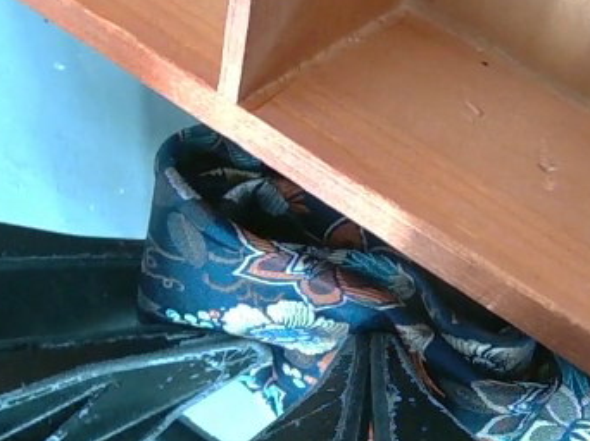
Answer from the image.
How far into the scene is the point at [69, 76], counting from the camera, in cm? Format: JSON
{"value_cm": 20.4}
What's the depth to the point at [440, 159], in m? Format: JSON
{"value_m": 0.092}
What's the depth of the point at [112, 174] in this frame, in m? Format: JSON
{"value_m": 0.219}
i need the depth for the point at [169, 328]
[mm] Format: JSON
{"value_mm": 159}
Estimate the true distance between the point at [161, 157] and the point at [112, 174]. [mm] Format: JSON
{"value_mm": 76}
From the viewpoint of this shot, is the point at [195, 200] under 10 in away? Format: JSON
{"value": true}
